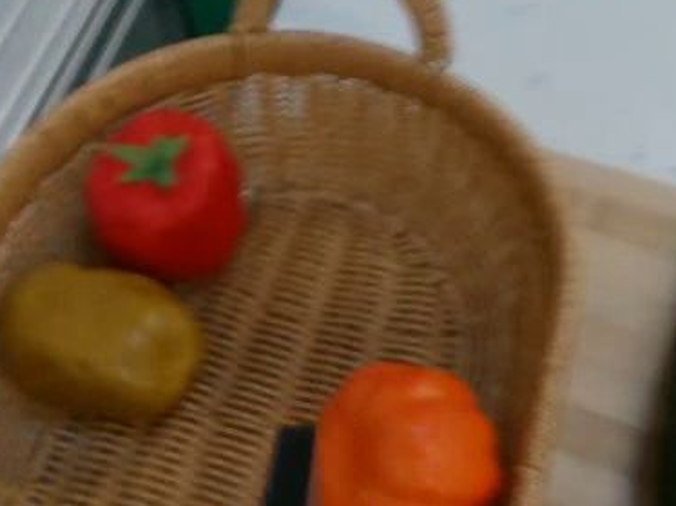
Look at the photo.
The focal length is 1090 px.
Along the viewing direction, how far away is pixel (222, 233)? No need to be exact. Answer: It's roughly 50cm from the lens.
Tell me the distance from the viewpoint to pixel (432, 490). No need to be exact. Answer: 39cm or so.
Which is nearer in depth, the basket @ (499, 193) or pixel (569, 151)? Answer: I'd say the basket @ (499, 193).
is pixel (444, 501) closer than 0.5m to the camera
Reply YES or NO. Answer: YES
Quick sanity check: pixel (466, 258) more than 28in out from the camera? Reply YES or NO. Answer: NO
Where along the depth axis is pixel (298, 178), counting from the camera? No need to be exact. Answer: Around 56cm.
